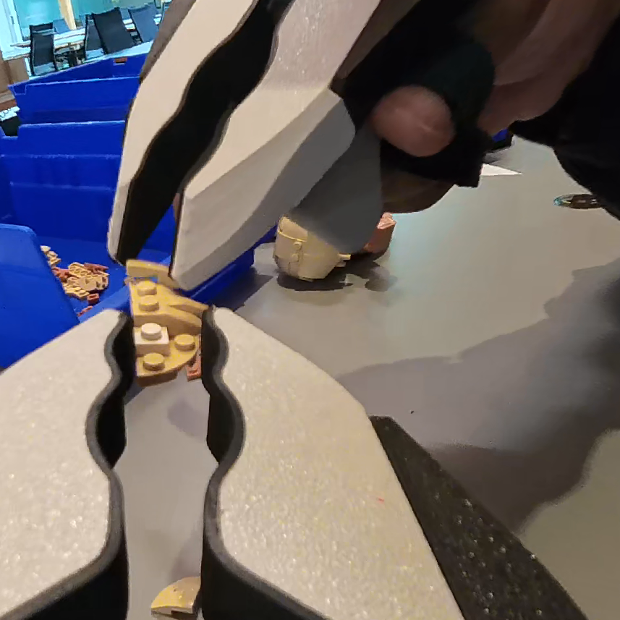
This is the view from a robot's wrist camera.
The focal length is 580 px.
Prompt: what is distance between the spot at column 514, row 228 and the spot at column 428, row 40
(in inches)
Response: 13.7

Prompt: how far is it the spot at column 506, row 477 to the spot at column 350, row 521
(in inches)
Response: 7.5

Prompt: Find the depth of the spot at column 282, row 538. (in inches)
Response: 2.9

